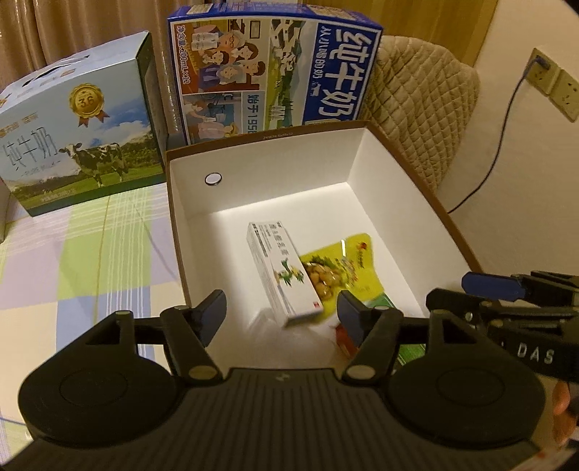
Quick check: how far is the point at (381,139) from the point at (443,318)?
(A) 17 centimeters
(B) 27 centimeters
B
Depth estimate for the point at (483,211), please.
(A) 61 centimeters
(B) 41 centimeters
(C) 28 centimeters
A
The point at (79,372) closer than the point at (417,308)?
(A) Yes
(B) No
A
